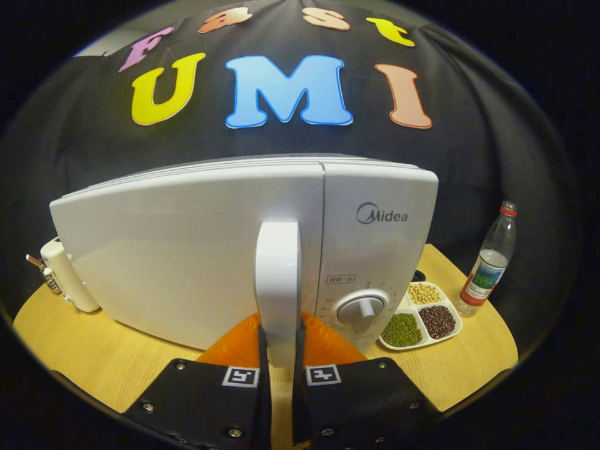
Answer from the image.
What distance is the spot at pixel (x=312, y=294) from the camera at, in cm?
12.1 cm.
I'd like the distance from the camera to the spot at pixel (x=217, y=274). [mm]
115 mm.
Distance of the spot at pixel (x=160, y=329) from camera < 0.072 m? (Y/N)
N.
